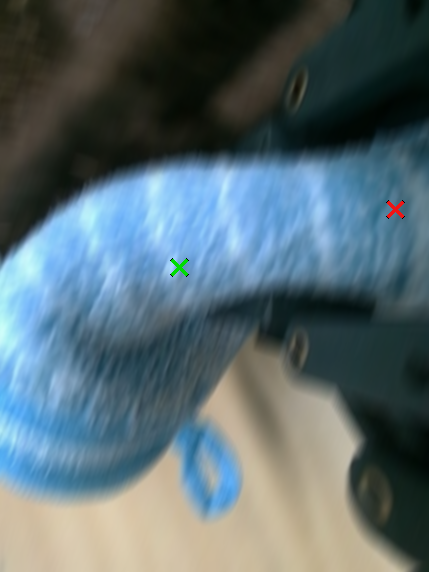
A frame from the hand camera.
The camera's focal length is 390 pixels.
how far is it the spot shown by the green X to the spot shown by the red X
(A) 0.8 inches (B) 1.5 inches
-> (B) 1.5 inches
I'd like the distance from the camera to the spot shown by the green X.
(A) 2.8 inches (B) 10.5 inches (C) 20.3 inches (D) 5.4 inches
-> (A) 2.8 inches
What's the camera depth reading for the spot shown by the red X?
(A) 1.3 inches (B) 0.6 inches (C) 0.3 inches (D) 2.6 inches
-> (D) 2.6 inches
